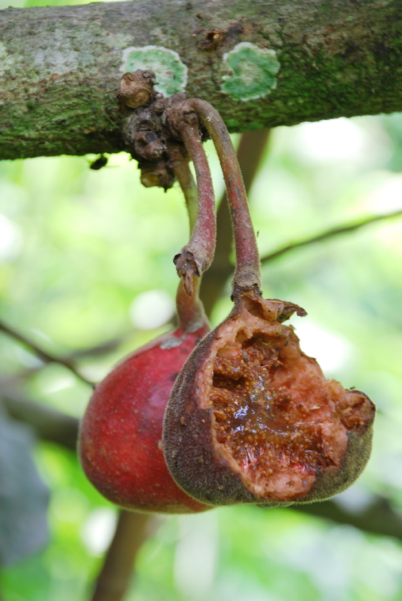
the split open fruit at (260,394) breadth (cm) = 4.2
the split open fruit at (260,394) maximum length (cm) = 8.7
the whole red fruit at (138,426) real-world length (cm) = 5.7
